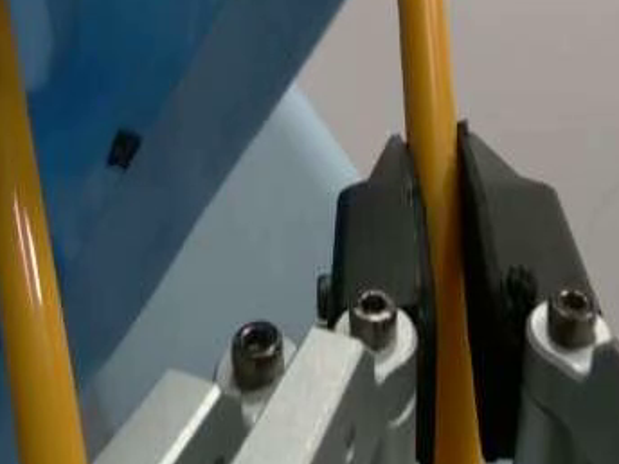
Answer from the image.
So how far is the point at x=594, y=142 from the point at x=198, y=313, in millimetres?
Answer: 511 millimetres
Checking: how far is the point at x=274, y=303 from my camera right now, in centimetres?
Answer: 72.4 centimetres
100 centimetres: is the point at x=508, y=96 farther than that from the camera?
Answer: no
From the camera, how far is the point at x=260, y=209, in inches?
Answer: 30.5 inches
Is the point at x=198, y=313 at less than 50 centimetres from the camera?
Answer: no
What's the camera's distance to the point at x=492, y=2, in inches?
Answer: 30.1 inches
